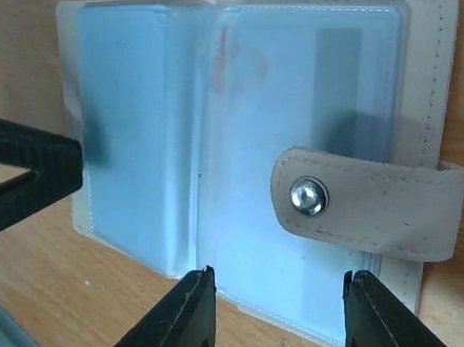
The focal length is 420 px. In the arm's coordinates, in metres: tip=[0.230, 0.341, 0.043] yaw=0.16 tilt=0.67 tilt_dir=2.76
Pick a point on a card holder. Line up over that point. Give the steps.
Card holder: at (192, 92)
Going straight down, the gripper lands at: (329, 258)
Gap right in the picture ≈ -0.050 m
Gap up in the picture ≈ 0.046 m
Picture right, in the arm's axes = (cos(yaw), sin(yaw)) = (cos(0.16), sin(0.16)) = (0.987, 0.159)
Picture up, in the arm's axes = (-sin(yaw), cos(yaw)) = (-0.159, 0.987)
Move = gap right × picture right + gap up × picture up = -0.050 × (0.987, 0.159) + 0.046 × (-0.159, 0.987) = (-0.057, 0.037) m
New position = tip + move = (0.230, 0.341) + (-0.057, 0.037) = (0.173, 0.378) m
Length of the move = √((-0.057)² + 0.037²) = 0.068 m
Already lined up (within 0.02 m)? 0.068 ≥ 0.02, so no
